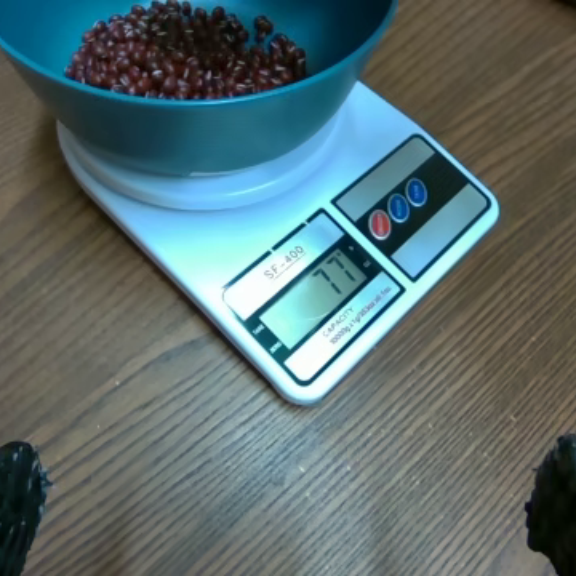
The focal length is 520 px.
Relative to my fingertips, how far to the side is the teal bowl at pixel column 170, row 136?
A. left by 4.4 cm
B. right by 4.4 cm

A.

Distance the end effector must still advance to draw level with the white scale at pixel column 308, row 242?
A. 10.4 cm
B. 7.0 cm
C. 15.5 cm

C.

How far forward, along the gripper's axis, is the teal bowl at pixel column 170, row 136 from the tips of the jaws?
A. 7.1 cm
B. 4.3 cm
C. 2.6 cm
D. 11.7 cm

D.

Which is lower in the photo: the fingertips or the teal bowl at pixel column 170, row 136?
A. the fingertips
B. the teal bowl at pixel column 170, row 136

A.

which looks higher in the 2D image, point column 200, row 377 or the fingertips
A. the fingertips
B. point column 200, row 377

B.

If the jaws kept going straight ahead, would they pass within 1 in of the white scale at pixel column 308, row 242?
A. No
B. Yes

B.

